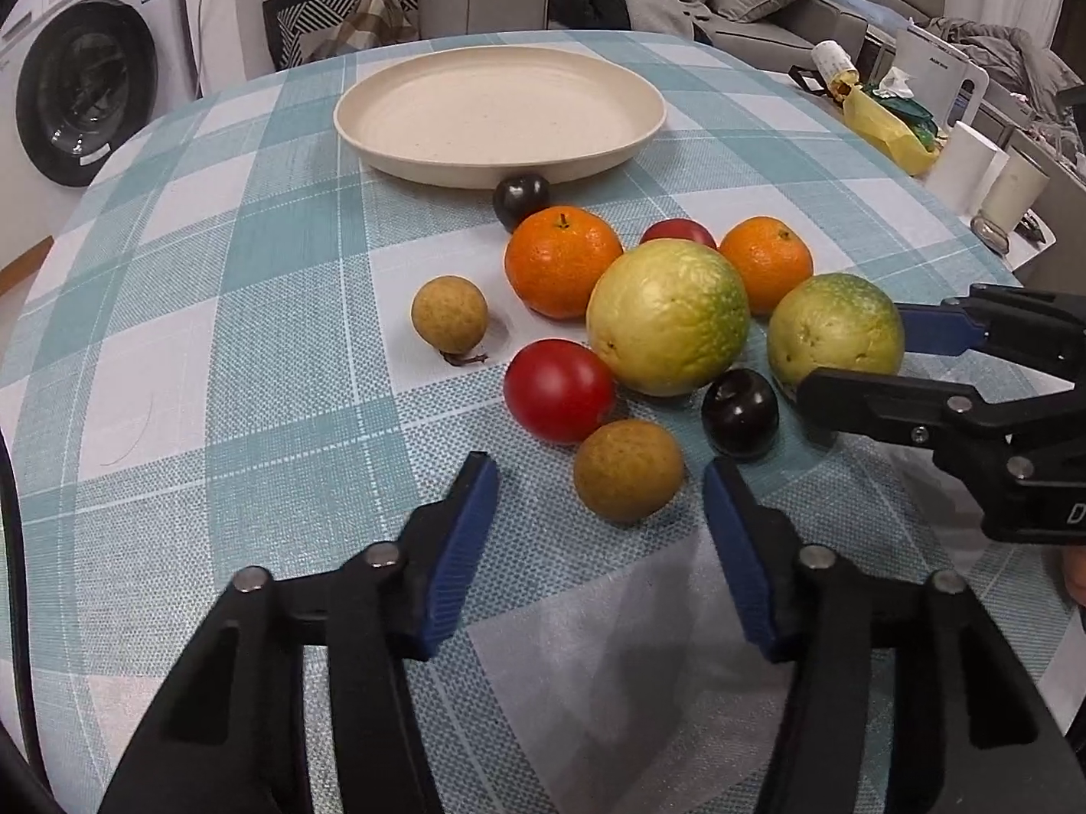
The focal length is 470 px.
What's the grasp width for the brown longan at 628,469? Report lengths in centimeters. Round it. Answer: 3 centimeters
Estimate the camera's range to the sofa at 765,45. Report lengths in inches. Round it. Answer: 50 inches
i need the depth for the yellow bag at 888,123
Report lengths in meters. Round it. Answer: 0.62 meters
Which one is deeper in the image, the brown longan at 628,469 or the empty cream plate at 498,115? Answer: The empty cream plate
